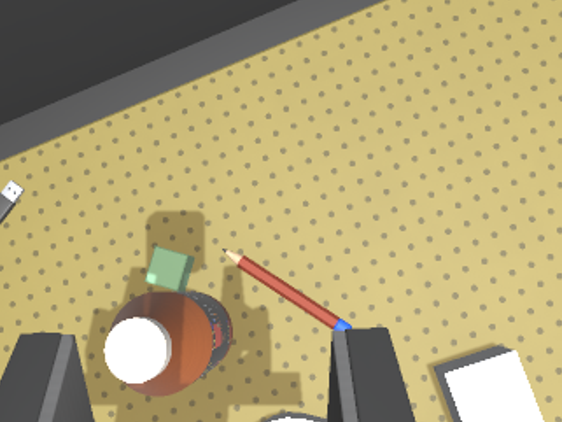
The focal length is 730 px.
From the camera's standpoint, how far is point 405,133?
0.523 meters

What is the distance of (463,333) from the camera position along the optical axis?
0.506 meters

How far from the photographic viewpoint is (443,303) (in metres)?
0.509

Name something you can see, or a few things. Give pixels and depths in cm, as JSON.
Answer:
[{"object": "bottle", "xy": [168, 344], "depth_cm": 35.5}, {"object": "cube", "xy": [489, 396], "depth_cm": 45.7}, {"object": "pencil", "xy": [288, 291], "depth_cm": 50.5}, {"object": "USB stick", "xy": [4, 202], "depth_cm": 52.3}, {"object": "block", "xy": [168, 268], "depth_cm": 48.9}]

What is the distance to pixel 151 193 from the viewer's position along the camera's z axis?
52.6 cm

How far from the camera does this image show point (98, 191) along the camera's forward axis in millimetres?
528

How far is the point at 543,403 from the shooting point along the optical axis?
499mm
